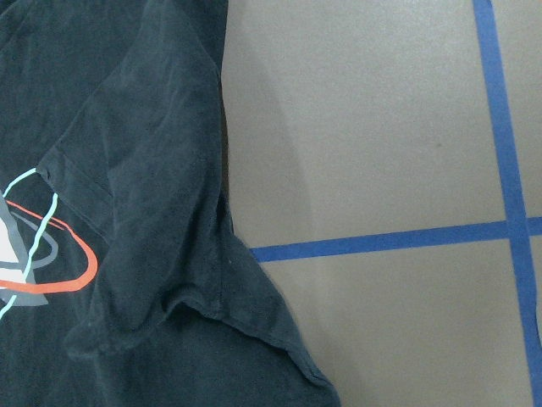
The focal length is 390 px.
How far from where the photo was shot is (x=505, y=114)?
218 mm

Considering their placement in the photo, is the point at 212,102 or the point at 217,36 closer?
the point at 212,102

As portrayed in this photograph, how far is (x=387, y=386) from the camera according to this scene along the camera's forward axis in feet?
0.754

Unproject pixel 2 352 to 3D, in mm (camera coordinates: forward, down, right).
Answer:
(302, 116, -209)

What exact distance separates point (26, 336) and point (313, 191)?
0.244m

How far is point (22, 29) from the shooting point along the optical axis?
0.306 meters

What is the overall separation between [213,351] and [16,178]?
0.672 feet

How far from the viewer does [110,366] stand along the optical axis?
0.267 meters

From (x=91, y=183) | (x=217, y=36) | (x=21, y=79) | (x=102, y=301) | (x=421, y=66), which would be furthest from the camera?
(x=21, y=79)

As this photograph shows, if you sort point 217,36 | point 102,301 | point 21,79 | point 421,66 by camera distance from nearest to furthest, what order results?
point 102,301
point 421,66
point 217,36
point 21,79

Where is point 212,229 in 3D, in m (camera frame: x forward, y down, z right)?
(0.245, 0.017, -0.038)

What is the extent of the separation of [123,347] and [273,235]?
106 mm

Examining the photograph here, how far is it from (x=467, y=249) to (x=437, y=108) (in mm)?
82

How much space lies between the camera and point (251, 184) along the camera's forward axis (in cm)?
25.4

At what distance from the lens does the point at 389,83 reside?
0.235m

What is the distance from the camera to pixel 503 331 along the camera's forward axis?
21.5cm

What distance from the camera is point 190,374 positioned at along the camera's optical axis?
0.252 meters

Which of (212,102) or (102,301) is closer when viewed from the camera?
(102,301)

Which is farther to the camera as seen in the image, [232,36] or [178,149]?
[232,36]

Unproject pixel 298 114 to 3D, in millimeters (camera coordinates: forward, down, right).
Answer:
(247, -55, 17)

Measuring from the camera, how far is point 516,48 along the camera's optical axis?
218mm

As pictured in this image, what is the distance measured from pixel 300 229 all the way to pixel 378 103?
9.0 cm

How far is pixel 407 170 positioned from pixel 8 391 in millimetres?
335
